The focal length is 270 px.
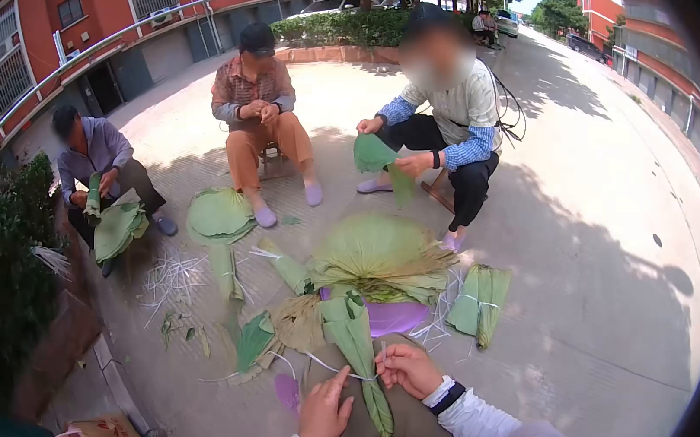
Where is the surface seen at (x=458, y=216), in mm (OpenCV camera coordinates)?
(439, -10, 1005)

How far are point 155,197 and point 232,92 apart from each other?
0.843 metres

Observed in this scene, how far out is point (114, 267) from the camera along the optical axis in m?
1.243

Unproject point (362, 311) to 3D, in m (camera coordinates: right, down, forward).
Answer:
(0.025, 0.171, 0.468)

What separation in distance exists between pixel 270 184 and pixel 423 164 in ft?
3.641

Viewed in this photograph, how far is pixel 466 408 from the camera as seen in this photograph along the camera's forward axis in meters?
0.324

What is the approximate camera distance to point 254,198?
1.347 m

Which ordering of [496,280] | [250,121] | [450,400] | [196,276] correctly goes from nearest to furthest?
1. [450,400]
2. [496,280]
3. [196,276]
4. [250,121]

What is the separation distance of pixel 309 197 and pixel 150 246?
1.072m

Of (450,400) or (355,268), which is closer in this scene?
(450,400)

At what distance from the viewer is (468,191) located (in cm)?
91.9

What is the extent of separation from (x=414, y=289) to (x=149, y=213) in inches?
65.48

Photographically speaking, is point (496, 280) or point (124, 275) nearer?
point (496, 280)

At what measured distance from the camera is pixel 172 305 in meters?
1.070

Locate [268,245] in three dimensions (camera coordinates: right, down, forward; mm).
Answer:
(-394, 132, 1247)

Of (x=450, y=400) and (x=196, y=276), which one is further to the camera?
(x=196, y=276)

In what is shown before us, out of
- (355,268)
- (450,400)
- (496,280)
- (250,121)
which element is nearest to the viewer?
(450,400)

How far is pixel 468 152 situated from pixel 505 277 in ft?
1.925

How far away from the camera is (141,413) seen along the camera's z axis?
0.609m

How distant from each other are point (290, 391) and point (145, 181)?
1469 millimetres

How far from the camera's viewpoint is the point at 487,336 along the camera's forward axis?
852 millimetres

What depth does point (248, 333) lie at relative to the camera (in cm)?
93.2

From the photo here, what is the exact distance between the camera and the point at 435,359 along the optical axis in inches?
32.43
